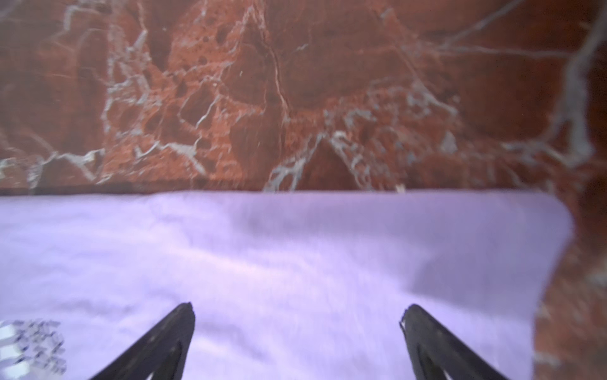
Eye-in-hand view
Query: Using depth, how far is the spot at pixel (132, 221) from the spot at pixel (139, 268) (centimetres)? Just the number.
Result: 3.0
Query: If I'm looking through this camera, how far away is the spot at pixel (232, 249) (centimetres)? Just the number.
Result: 12.7
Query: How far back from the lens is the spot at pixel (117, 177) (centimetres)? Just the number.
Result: 14.5
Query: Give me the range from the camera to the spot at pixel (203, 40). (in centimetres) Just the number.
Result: 12.0
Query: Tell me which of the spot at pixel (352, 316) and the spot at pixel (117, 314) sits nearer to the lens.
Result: spot at pixel (352, 316)
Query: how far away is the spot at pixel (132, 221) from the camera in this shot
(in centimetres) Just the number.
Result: 14.1
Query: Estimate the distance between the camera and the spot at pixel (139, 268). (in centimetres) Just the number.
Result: 14.3
